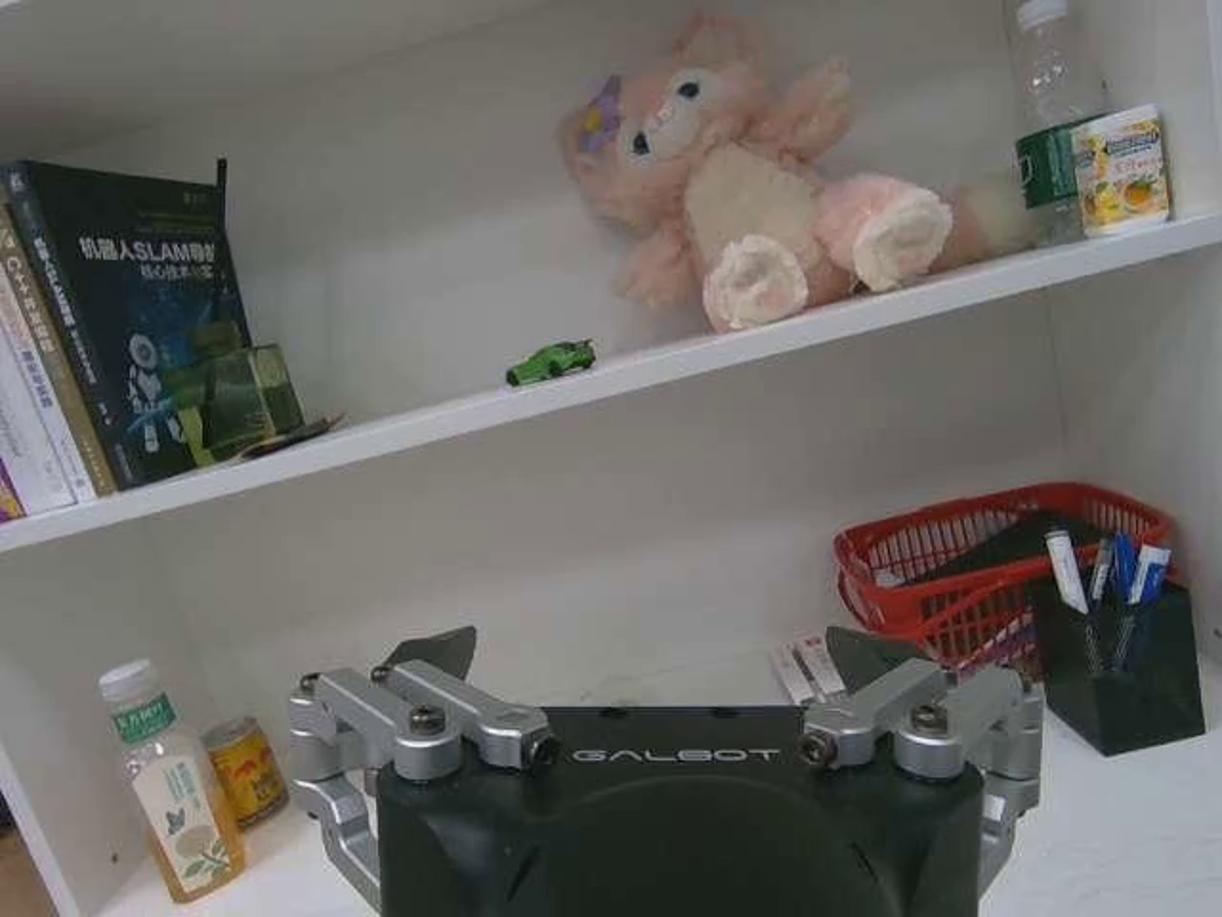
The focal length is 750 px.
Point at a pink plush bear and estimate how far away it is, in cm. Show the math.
Location: (684, 151)
Opposite edges: (620, 280), (851, 116)
Apparent size = √((851 - 620)² + (280 - 116)²) = 283 px
Physical size ≈ 22.2 cm
Distance from the camera = focal length × physical size / apparent size = 750 × 22.2 / 283 = 58.8 cm
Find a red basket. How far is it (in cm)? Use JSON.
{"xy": [969, 616], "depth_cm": 59.6}
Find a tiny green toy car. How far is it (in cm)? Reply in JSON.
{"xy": [562, 358], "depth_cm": 56.5}
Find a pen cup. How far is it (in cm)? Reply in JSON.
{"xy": [1135, 705], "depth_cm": 51.6}
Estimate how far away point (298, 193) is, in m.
0.726
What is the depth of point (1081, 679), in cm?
53.0
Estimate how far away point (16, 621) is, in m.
0.638
